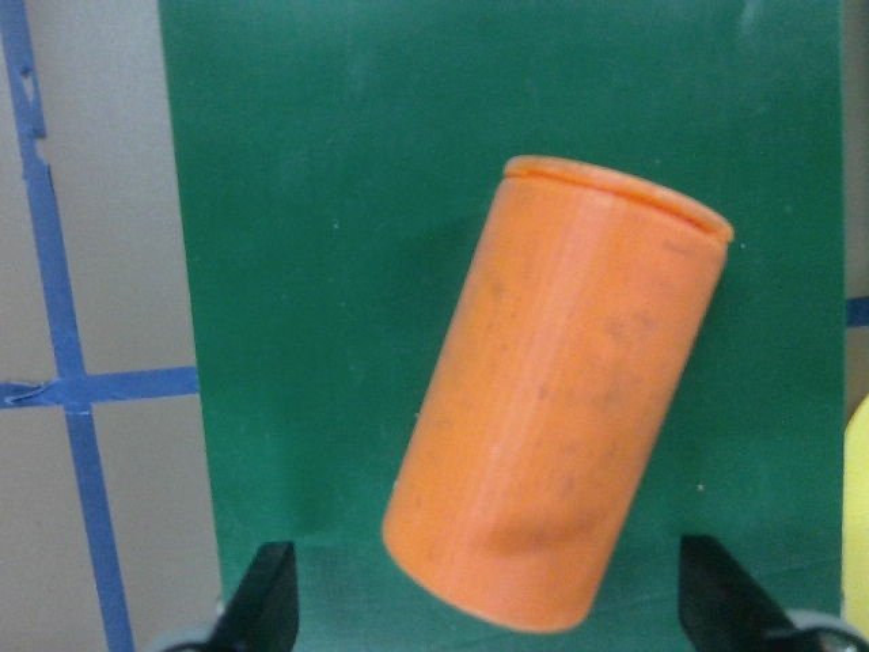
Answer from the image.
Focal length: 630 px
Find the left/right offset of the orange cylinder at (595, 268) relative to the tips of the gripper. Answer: 16 mm right
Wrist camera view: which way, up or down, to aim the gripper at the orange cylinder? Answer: Up
